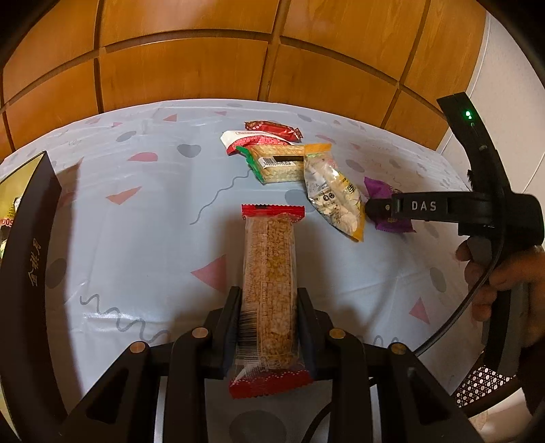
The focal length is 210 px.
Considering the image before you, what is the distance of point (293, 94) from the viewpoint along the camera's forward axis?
16.15 inches

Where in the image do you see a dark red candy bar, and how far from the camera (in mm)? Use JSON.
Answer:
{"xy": [274, 128], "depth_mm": 256}

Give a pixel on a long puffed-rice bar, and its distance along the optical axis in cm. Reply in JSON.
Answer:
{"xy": [269, 290], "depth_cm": 10.4}

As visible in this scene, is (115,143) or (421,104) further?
(421,104)

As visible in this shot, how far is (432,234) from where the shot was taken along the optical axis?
0.721ft

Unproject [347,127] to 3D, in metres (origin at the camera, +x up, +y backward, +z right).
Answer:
(0.245, -0.394, 0.176)

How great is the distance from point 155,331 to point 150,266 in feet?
0.14

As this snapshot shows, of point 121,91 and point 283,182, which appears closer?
point 283,182

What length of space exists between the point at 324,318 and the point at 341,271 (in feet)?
0.22

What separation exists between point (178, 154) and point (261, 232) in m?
0.16

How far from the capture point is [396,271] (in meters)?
0.16

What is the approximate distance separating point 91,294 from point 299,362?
0.13m

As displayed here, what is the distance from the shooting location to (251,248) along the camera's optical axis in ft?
0.38

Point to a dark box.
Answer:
(32,218)

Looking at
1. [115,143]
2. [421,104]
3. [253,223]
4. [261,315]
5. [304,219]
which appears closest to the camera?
[261,315]

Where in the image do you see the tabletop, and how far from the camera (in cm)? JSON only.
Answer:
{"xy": [136, 239], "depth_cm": 13.1}

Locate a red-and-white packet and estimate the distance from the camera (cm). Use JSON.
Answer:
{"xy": [252, 138], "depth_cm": 21.5}

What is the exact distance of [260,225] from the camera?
0.12 m

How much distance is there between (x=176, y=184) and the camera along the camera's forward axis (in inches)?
6.87

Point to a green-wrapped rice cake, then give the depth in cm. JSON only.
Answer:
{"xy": [278, 164], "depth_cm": 19.0}

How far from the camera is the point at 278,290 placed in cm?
10.4

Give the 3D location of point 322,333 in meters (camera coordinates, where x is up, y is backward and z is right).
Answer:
(-0.039, -0.078, 0.022)

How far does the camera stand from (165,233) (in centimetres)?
13.9
